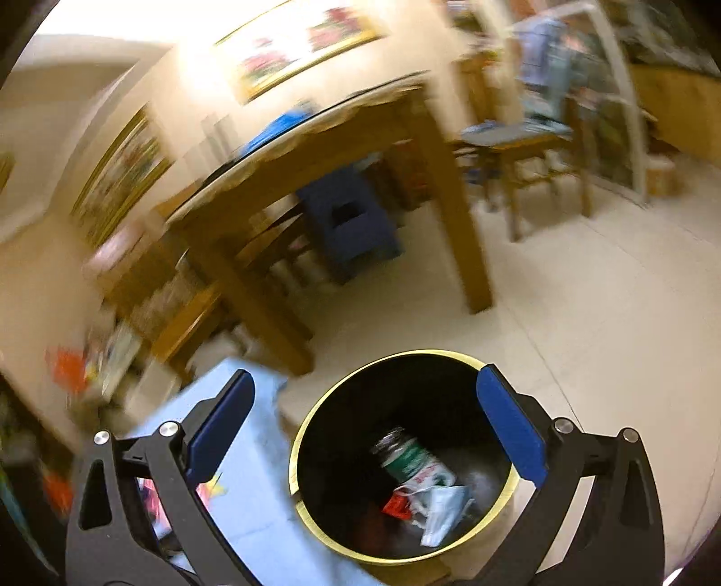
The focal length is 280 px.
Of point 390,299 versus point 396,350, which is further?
point 390,299

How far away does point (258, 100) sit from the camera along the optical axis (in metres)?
1.704

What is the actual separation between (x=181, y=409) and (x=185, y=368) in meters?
0.474

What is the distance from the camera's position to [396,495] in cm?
33.9

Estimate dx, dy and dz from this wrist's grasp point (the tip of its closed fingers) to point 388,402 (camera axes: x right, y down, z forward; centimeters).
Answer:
(3.3, 11.9, 23.0)

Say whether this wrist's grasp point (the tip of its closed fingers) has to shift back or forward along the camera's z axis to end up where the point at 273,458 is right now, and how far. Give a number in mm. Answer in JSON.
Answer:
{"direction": "forward", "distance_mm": 137}

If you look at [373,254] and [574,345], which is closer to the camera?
[574,345]

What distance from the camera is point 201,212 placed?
681 mm

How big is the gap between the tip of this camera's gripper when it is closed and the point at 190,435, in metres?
0.085

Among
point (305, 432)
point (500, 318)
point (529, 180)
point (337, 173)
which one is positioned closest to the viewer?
point (305, 432)

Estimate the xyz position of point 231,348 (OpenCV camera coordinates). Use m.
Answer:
(-0.793, 0.348, 1.499)

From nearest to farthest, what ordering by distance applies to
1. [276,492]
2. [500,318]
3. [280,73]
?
[276,492]
[500,318]
[280,73]

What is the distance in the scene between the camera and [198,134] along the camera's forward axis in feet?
5.852

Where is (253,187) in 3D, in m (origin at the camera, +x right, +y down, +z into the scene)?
(-0.294, -0.272, 0.661)

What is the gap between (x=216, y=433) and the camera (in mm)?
73

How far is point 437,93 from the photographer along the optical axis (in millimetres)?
1730

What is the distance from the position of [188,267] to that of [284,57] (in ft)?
5.718

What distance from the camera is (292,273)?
1.676 meters

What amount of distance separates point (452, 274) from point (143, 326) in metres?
1.402

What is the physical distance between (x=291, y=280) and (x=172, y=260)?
0.817 meters

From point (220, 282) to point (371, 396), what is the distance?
2.245 ft

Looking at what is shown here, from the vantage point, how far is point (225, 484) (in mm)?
231

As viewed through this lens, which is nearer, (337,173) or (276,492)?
(276,492)

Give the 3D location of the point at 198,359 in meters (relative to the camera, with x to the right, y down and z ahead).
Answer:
(-1.115, 0.465, 1.587)

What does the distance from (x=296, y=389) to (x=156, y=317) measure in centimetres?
73.6

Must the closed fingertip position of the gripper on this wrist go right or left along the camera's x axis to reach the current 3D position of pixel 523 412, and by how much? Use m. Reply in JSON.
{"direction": "right", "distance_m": 0.050}

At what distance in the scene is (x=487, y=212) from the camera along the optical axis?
1445 millimetres
